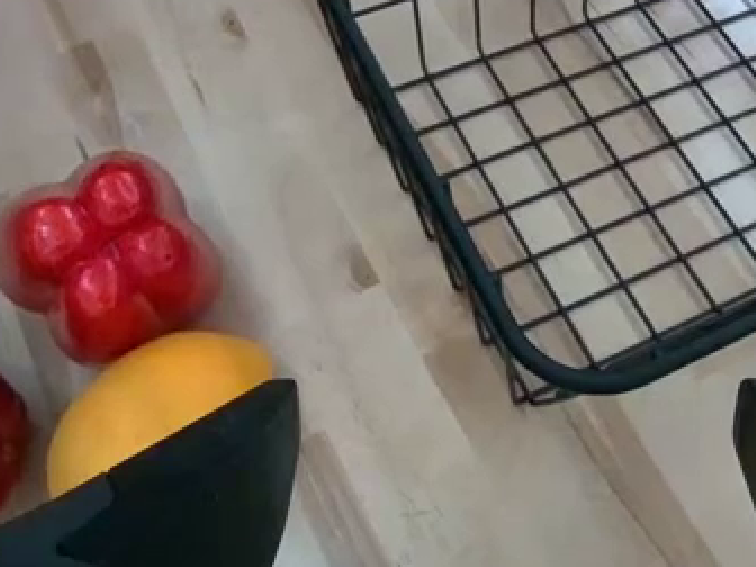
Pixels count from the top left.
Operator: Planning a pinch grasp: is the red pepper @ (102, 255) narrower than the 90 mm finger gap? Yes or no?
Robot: Yes.
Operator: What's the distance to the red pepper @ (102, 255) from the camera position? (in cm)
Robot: 21.9 cm from the camera.
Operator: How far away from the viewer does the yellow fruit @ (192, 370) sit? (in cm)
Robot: I'd say 22.4 cm.
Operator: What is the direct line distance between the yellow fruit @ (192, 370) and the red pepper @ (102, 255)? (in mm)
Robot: I'd say 43 mm.
